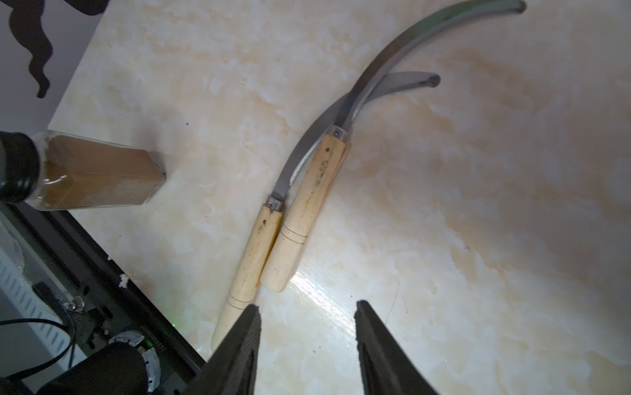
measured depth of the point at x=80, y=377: 172 millimetres.
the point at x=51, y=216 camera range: 260 millimetres.
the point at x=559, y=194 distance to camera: 159 millimetres.
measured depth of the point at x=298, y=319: 194 millimetres.
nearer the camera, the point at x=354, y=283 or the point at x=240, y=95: The point at x=354, y=283.
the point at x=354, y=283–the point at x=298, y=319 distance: 58 millimetres.
